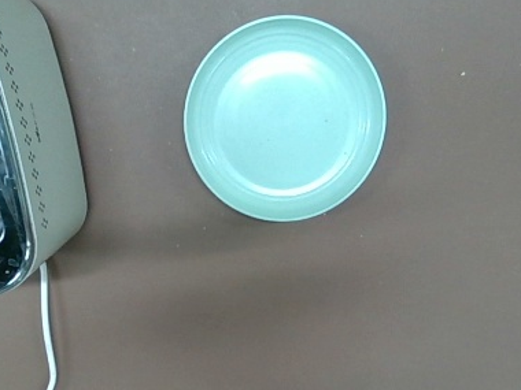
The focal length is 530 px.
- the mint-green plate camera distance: 53.3 centimetres
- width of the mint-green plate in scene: 19.9 centimetres
